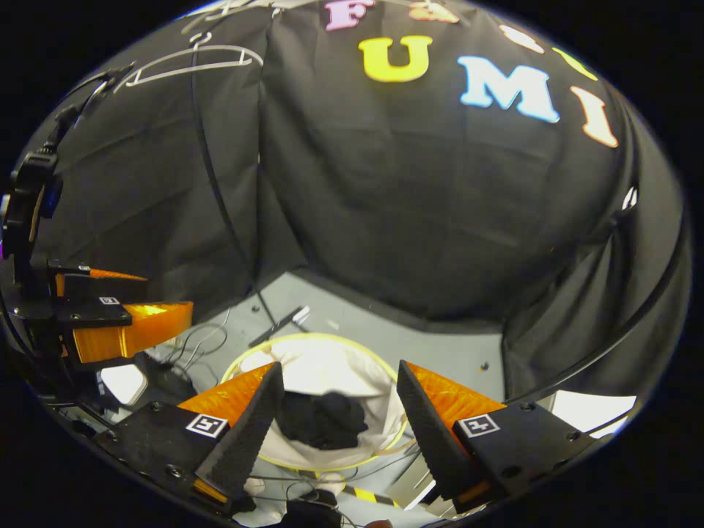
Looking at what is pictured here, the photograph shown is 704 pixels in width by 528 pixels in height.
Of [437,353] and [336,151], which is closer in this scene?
[336,151]

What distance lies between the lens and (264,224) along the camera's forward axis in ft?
3.70

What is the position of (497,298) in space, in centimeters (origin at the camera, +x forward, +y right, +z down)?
(92.9, 67.5, 17.7)

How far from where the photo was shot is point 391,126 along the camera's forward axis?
2.283ft

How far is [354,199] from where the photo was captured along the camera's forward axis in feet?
3.01

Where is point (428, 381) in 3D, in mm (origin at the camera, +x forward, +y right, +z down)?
(113, 44, 75)

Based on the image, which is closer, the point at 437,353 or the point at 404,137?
the point at 404,137

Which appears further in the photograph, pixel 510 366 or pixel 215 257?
pixel 215 257

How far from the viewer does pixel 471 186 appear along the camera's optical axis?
2.299ft

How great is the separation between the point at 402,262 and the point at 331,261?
371 millimetres

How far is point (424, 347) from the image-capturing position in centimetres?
103.6

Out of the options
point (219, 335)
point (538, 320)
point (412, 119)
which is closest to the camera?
point (412, 119)

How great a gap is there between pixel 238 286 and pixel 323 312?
591mm

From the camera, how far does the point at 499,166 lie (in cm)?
62.0

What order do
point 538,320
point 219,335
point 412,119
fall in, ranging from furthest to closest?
point 219,335
point 538,320
point 412,119

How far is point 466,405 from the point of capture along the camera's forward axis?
84 millimetres

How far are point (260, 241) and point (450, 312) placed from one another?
3.533 feet

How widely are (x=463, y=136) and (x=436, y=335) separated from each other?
3.279 feet

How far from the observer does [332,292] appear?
1298 mm

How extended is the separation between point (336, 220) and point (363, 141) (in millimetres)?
408

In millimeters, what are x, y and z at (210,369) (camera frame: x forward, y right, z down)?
(939, -728, 620)

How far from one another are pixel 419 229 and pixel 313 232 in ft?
1.65

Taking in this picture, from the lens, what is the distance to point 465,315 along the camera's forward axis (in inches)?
42.18
